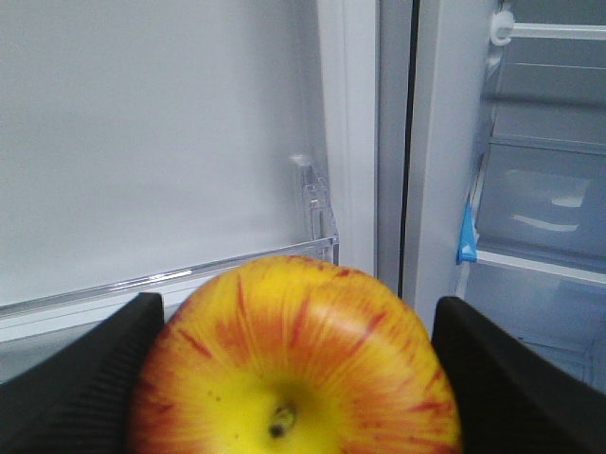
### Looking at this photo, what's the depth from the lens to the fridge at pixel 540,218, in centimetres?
I'd say 91.4 cm.

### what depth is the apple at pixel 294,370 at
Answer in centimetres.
It's about 8.5 cm away.

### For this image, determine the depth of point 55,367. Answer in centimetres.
Estimated at 7.9 cm.

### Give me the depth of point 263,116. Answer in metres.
0.300 m from the camera.

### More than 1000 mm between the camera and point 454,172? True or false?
false

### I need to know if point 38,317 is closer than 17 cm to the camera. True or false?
false

